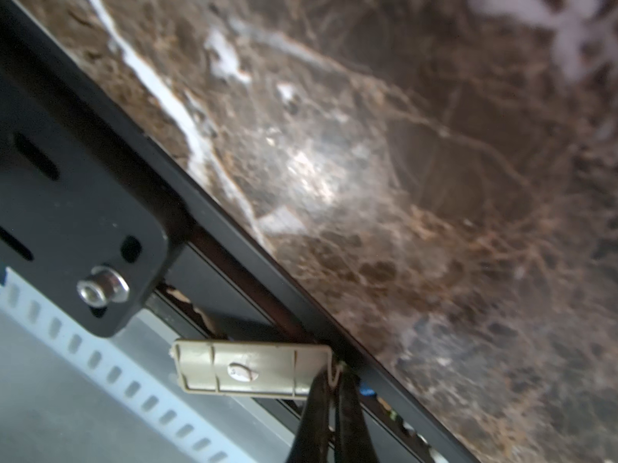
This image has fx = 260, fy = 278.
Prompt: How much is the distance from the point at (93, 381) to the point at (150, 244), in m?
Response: 0.109 meters

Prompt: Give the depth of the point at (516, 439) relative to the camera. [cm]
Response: 8.5 centimeters

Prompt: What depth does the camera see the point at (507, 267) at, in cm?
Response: 6.6 centimeters

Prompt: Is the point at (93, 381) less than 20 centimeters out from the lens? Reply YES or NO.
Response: YES

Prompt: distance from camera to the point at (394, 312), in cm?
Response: 8.0 centimeters

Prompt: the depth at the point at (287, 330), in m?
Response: 0.097 meters

